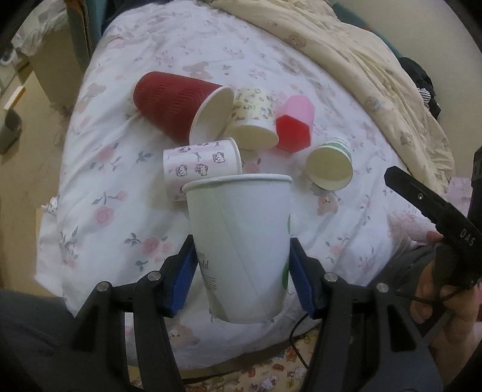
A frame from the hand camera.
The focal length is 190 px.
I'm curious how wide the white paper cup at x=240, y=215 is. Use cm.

5.0 centimeters

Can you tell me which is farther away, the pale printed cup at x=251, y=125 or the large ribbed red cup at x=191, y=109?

The pale printed cup

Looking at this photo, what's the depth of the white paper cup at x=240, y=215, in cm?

8.4 centimeters

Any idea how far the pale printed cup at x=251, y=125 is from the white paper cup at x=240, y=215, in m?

0.146 meters

